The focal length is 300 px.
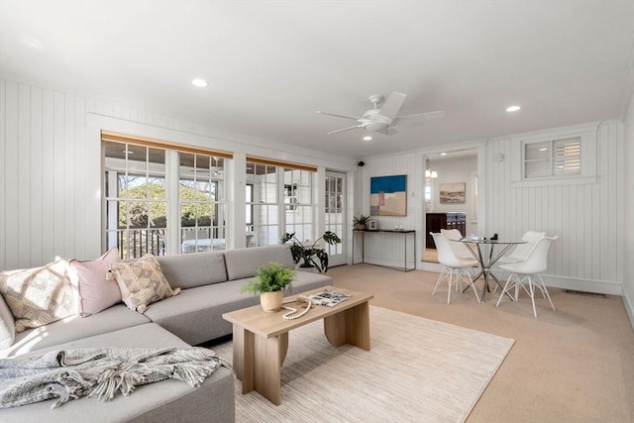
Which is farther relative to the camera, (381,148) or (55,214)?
(381,148)

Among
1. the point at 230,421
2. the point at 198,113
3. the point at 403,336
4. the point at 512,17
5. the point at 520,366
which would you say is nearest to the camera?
the point at 230,421

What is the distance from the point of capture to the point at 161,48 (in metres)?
2.37

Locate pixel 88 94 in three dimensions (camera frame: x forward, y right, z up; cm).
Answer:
(330, -251, 128)

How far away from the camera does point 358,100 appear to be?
11.3 feet

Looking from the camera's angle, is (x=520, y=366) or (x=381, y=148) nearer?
(x=520, y=366)

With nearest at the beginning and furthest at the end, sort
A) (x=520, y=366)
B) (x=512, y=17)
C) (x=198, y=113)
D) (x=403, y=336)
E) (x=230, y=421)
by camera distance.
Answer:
(x=230, y=421) < (x=512, y=17) < (x=520, y=366) < (x=403, y=336) < (x=198, y=113)

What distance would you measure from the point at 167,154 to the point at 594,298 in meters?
6.16

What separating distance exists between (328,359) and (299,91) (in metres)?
2.61

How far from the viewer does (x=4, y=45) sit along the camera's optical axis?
2.34 metres

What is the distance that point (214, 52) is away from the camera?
243 centimetres

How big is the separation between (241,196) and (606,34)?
4351 mm

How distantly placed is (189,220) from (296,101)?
2.28 m

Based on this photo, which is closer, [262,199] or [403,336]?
[403,336]

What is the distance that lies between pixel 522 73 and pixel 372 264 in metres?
4.92

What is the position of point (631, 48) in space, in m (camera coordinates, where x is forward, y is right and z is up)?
(2.34, 2.44, 1.27)

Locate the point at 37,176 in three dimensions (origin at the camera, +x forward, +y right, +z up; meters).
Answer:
(3.03, -2.82, 0.35)

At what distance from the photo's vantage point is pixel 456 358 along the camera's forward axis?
246 centimetres

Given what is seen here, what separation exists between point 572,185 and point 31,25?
21.2 ft

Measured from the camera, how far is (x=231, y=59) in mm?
2566

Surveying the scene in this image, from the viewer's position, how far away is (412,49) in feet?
7.79

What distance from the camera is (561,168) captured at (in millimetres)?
4742

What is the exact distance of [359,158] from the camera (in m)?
7.04
